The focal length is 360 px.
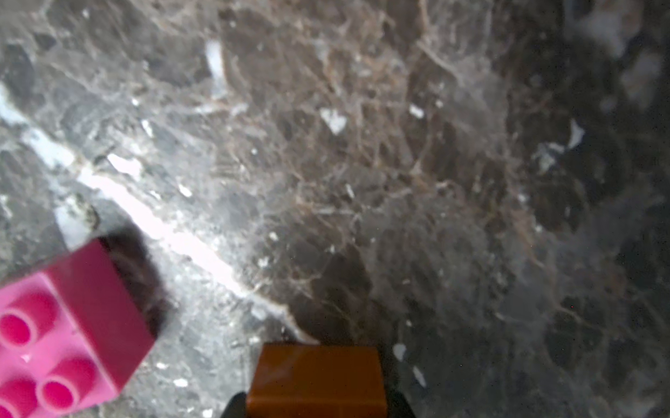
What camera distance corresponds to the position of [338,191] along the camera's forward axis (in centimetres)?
8.8

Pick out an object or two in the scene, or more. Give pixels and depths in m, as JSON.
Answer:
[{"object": "pink brick", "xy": [44, 347], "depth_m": 0.077}, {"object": "brown-orange brick", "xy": [317, 375], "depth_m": 0.088}]

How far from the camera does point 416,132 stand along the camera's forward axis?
84 mm

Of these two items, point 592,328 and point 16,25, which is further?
point 592,328

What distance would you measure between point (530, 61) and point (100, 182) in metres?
0.103

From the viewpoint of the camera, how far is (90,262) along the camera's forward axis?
8.5 centimetres

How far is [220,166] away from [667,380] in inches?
5.04

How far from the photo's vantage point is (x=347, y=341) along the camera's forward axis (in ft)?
0.326

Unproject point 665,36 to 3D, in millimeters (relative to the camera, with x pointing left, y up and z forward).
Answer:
(-68, 34, 80)

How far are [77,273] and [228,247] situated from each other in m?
0.035

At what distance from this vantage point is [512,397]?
0.105 meters

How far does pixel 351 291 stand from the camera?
0.313 ft

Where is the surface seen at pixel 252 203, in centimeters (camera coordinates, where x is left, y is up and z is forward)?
(2.1, 0.1, 8.8)

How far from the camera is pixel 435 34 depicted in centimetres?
7.9

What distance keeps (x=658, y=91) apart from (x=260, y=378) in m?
0.107

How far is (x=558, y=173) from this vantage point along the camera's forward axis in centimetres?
8.8
